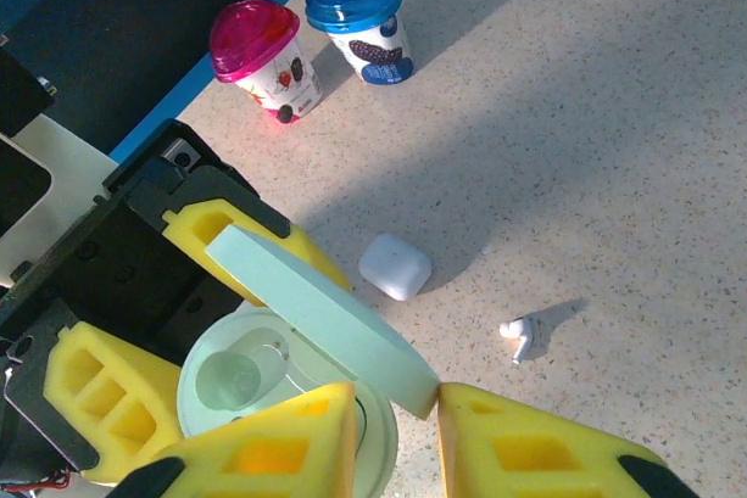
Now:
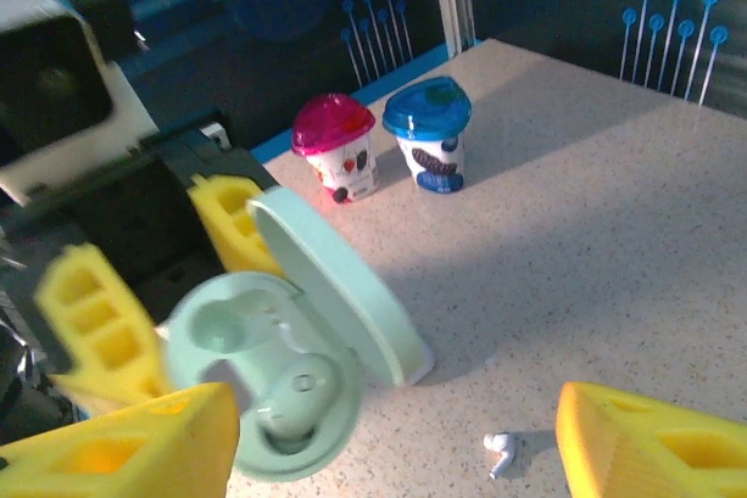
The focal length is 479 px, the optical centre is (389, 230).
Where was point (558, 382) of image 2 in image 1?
[561, 254]
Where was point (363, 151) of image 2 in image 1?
[296, 59]
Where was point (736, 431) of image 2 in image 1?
on the gripper
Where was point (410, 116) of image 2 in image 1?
[336, 5]
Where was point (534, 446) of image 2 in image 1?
[549, 322]
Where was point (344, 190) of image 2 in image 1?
[287, 108]
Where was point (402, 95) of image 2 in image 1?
out of view
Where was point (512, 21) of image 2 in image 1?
out of view
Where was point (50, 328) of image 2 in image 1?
moved
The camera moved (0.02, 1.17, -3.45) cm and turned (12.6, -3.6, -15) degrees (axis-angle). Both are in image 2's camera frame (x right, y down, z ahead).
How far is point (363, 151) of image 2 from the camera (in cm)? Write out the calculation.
Same point in image 1: (296, 59)
Lens distortion: small
With the camera's turn undone = (296, 59) rotated by (-12.6, 3.6, 15) degrees = (362, 158)
Parallax in y = 158 - 151 = 7 px, too small to triangulate
Depth: about 55.2 cm
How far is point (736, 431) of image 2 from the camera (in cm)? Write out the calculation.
Same point in image 1: it moves with the camera, so can't triangulate
Depth: about 6.8 cm
